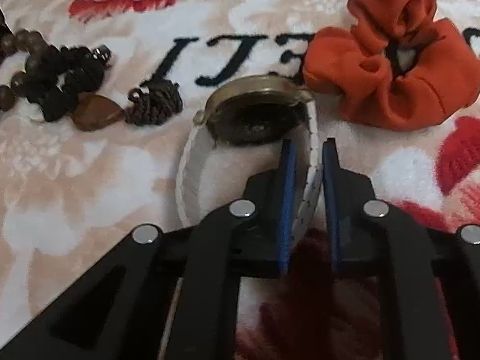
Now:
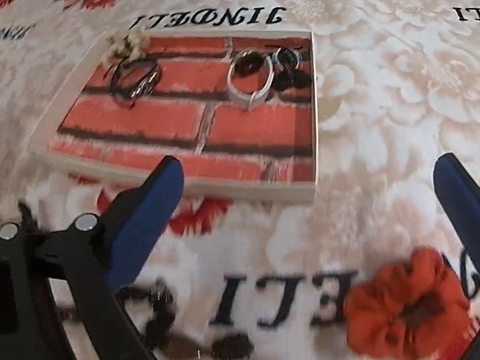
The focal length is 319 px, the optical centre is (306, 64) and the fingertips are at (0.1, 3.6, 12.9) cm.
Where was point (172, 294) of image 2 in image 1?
[112, 57]
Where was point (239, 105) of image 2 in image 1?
out of view
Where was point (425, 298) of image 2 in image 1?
[418, 34]
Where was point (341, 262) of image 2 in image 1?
[312, 24]
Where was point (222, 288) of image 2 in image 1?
[168, 49]
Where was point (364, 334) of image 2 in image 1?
[329, 61]
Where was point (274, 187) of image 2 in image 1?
out of view
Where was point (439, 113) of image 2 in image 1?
out of view
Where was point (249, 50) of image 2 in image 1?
out of view
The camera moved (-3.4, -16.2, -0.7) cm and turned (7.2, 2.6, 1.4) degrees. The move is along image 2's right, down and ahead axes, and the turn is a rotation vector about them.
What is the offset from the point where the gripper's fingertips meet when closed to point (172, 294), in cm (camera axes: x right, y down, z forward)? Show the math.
Same point in image 1: (112, 57)
Lens distortion: too large to triangulate
Depth by eye ~ 18.9 cm
Right of the camera ~ -10.8 cm
Down from the camera ~ 18.5 cm
Offset = (right, down, depth) - fingertips = (-10.8, 18.5, 18.9) - (0.1, 3.6, 12.9) = (-10.9, 14.9, 6.0) cm
Between the fingers? no
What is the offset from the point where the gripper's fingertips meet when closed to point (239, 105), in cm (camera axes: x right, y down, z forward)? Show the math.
Same point in image 1: out of view, so can't triangulate
Depth by eye ~ 36.0 cm
Right of the camera ~ -7.8 cm
Down from the camera ~ 4.8 cm
Offset = (right, down, depth) - fingertips = (-7.8, 4.8, 36.0) - (0.1, 3.6, 12.9) = (-7.9, 1.2, 23.1) cm
Between the fingers? no
